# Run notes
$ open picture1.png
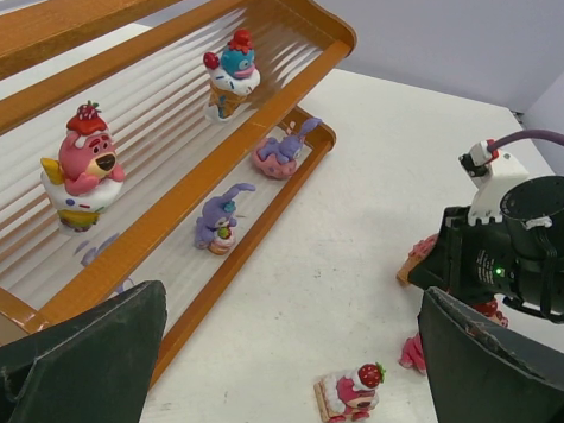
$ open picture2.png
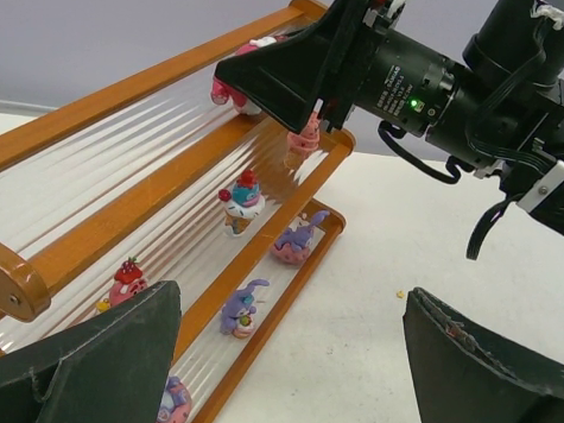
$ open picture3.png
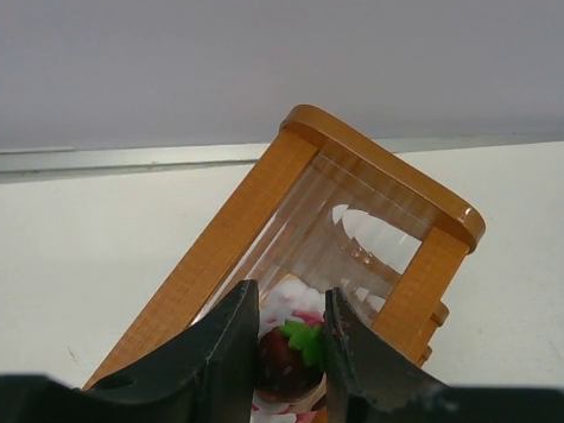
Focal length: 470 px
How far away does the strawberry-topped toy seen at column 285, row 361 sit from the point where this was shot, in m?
0.131
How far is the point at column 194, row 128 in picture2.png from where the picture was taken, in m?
0.362
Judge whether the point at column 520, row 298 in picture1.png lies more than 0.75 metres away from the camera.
Nope.
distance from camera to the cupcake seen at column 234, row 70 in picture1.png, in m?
0.356
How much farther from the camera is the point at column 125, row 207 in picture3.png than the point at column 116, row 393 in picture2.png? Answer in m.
0.419
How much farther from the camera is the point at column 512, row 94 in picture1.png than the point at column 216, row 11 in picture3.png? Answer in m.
0.666
